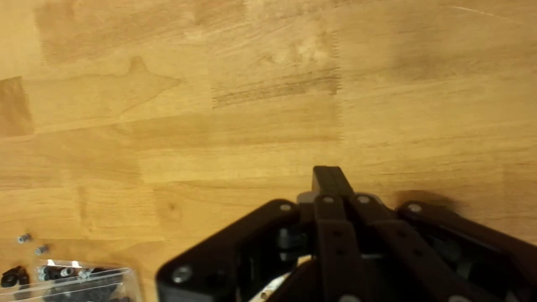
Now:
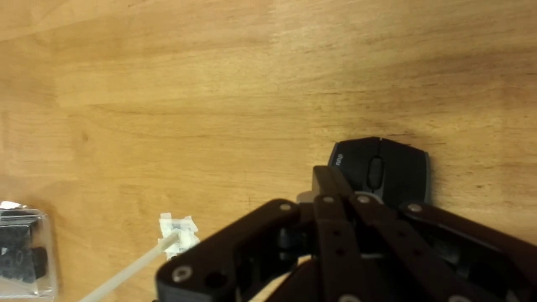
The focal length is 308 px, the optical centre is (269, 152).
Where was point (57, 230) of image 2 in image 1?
[144, 282]
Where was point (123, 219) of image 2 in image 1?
hidden
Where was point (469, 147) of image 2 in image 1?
[483, 207]
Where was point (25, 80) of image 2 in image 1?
[104, 161]
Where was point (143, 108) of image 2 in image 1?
[229, 184]
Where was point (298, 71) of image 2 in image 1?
[361, 159]
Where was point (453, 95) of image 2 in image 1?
[471, 176]
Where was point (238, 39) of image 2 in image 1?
[312, 136]
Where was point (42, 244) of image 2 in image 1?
[129, 294]
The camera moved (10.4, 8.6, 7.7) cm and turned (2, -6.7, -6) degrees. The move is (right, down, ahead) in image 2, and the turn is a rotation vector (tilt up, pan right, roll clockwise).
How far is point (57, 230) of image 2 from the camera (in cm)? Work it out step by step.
In image 1: (144, 282)
Lens distortion: small
With the camera's turn undone = (144, 282) rotated by (-2, 6.7, 6) degrees = (170, 277)
Parallax in x = 170 - 57 = 113 px
Pixels from centre = 170 - 269 = -99 px
Depth = (focal length · move right - pixels from centre · move ahead) / parallax = (308 · 10.4 - (-99) · 7.7) / 113 = (3203.2 - (-762.3)) / 113 = 3965.5 / 113 = 35.1 cm
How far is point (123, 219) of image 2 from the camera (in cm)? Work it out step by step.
In image 1: hidden, so can't triangulate
Estimated depth ≈ 30.6 cm
